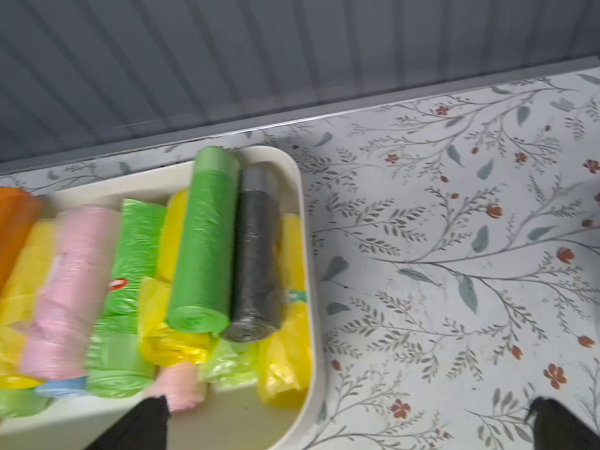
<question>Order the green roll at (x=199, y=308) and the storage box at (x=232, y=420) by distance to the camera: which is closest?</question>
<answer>the green roll</answer>
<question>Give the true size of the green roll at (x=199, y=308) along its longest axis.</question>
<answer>15.1 cm</answer>
